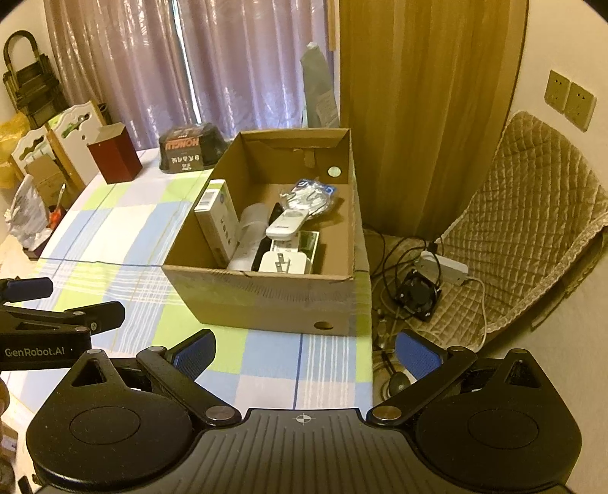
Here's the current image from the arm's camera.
Prompt: Depth reading at the surface at (304, 357)? Give it in millimetres. Roughly is fine.
Response: 346 millimetres.

Prompt: Answer this for the image: the surface at (441, 78) closer to the camera than the surface at (270, 230)?
Response: Nope.

Prompt: Find the distance between the surface at (304, 357) and the surface at (266, 263). Give it in millimetres. Roughly is fine.
Response: 127 millimetres.

Prompt: Who's farther from the camera here, the surface at (149, 151) or the surface at (354, 322)?
Response: The surface at (149, 151).

Prompt: What's the distance to the surface at (419, 141) from the camera position? Give it in millimetres. Roughly is fine.
Response: 709 millimetres.

